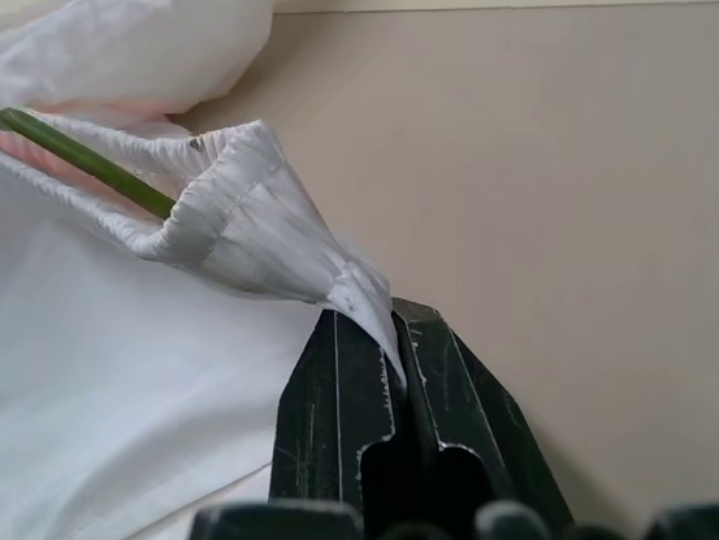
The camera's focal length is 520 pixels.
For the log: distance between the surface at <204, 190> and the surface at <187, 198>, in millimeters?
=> Approximately 3 millimeters
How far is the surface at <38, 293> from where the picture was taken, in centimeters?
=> Approximately 19.7 centimeters
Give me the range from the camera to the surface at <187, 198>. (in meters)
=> Approximately 0.077 meters
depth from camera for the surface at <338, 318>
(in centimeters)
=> Approximately 7.1 centimeters
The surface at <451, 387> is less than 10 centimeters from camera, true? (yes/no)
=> Yes
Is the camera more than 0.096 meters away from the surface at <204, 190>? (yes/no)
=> No
